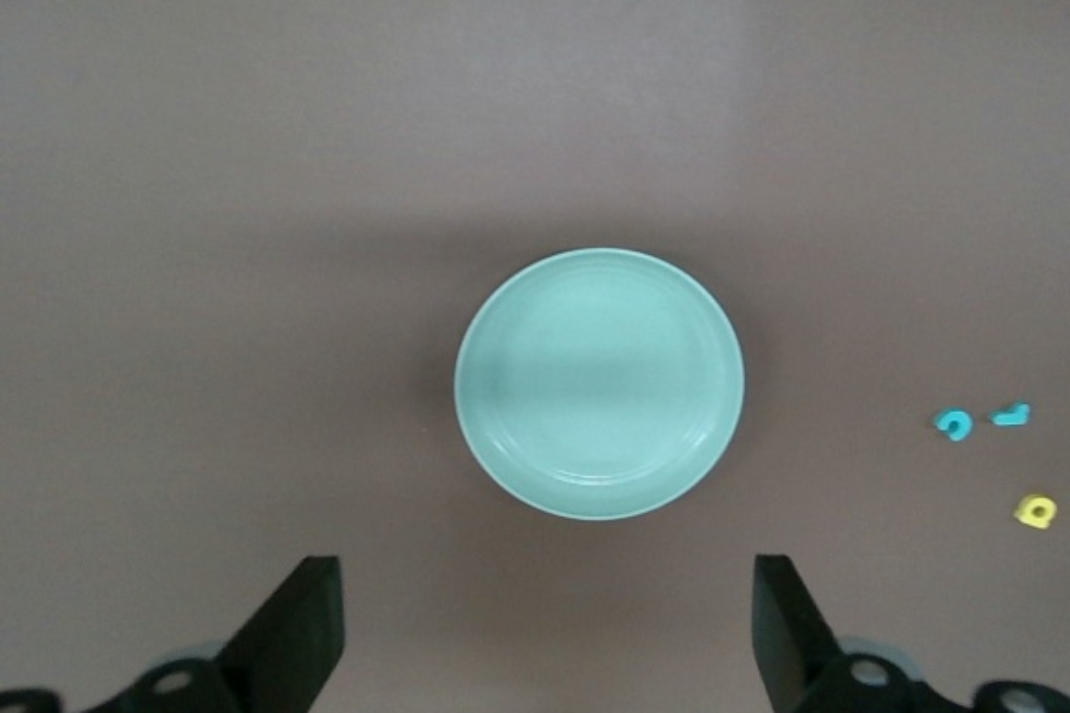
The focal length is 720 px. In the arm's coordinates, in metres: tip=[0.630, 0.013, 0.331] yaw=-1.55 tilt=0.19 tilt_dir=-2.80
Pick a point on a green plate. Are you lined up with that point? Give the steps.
Green plate: pixel (602, 383)
Where the gripper would land: (547, 268)
Gap right in the picture ≈ 0.035 m
Gap up in the picture ≈ -0.088 m
Picture right, in the arm's axes = (cos(yaw), sin(yaw)) = (cos(-1.55), sin(-1.55)) = (0.021, -1.000)
Picture up, in the arm's axes = (-sin(yaw), cos(yaw)) = (1.000, 0.021)
Move = gap right * picture right + gap up * picture up = 0.035 * (0.021, -1.000) + (-0.088) * (1.000, 0.021) = (-0.087, -0.037) m
Target = tip + move = (0.630, 0.013) + (-0.087, -0.037) = (0.543, -0.024) m
Distance to move = sqrt((-0.087)^2 + (-0.037)^2) = 0.095 m
Lined up (within 0.02 m)? 0.095 >= 0.02, so no
